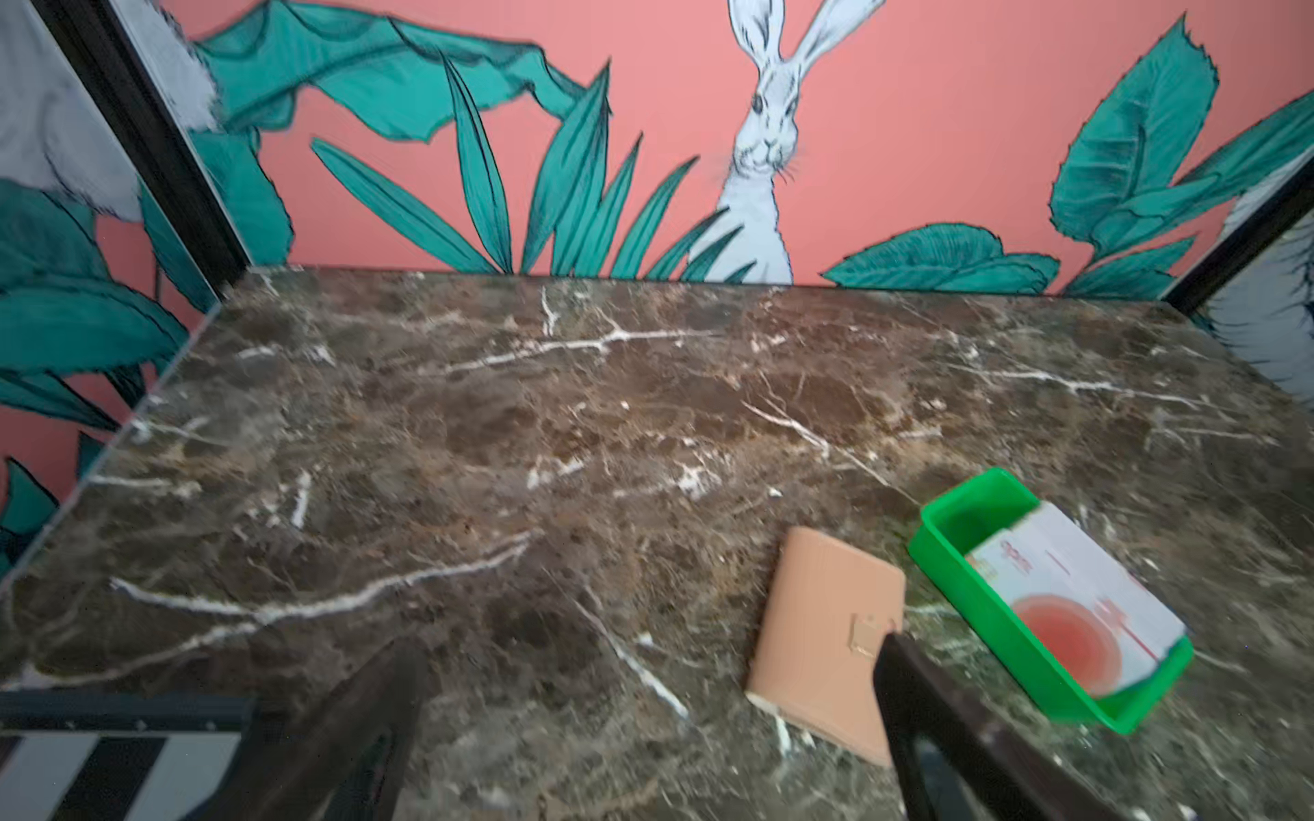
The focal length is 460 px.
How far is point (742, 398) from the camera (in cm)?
40.8
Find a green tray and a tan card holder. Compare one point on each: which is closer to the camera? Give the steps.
Green tray: at (987, 503), depth ~ 34.2 cm
Tan card holder: at (837, 591), depth ~ 27.6 cm
Comparison: 27.6 < 34.2
Closer to the camera: tan card holder
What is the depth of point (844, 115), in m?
0.453
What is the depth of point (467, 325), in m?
0.427
